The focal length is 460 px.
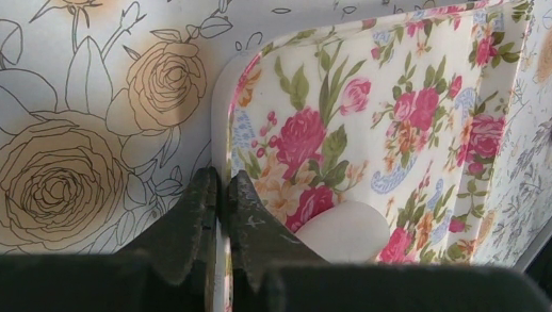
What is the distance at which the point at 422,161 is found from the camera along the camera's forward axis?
0.838 feet

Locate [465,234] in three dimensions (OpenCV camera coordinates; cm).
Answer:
(12.3, 5.1, 31.9)

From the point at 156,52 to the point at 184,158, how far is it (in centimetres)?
3.6

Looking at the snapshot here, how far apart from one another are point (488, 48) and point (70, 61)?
0.24m

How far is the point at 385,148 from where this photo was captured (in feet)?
0.73

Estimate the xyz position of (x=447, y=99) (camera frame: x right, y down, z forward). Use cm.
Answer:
(9.0, -3.1, 25.2)

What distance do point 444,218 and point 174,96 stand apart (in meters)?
0.23

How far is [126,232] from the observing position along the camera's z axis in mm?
136

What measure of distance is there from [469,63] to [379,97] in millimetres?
84

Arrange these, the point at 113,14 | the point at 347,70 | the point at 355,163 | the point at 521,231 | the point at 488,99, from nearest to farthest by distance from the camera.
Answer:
1. the point at 113,14
2. the point at 347,70
3. the point at 355,163
4. the point at 488,99
5. the point at 521,231

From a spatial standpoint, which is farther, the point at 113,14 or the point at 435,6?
the point at 435,6

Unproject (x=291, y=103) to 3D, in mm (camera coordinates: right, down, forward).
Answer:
(5, -19, 164)

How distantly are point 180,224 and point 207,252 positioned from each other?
0.48 inches

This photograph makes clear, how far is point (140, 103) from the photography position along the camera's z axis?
0.12m

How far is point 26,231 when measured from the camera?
11.3cm

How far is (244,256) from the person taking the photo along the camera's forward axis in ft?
0.27

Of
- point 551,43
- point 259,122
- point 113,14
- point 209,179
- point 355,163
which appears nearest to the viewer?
point 113,14

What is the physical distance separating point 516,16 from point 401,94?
0.339 ft

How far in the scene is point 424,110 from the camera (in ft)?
0.78

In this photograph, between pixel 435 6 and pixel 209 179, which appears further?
pixel 435 6

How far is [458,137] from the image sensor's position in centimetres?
27.9

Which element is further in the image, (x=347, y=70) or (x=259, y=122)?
(x=347, y=70)

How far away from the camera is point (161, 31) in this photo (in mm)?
121
